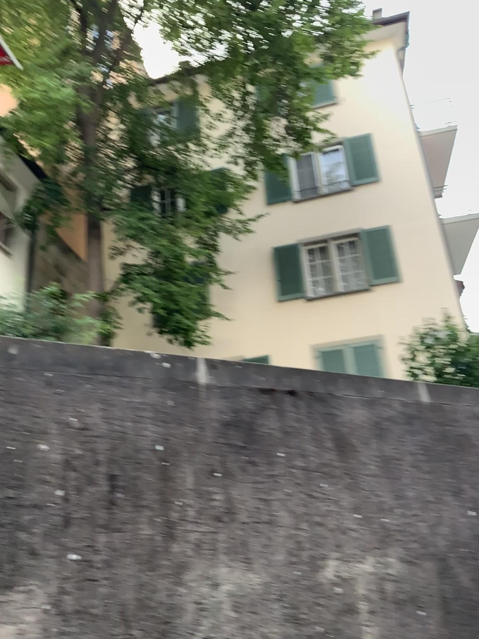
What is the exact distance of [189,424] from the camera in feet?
8.61

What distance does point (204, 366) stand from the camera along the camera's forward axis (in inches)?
111

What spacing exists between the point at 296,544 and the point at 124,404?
110 centimetres

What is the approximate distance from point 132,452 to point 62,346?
0.57 m

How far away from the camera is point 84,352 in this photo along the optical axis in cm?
248

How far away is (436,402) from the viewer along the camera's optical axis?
148 inches

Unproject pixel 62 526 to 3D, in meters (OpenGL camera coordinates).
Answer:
(-0.70, -0.82, -2.12)

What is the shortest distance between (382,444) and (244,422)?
0.99 meters

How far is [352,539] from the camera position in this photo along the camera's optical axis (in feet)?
9.30

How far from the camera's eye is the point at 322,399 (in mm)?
3168

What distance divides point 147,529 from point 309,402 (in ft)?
4.00

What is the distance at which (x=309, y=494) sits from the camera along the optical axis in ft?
9.25

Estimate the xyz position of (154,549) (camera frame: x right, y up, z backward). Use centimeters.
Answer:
(-36, -98, -226)

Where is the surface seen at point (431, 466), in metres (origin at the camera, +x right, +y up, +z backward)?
(1.22, -0.95, -3.41)

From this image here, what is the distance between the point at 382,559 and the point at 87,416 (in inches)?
68.8

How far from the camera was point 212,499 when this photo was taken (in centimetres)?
251

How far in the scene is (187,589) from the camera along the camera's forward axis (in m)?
2.26

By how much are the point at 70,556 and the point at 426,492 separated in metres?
2.18
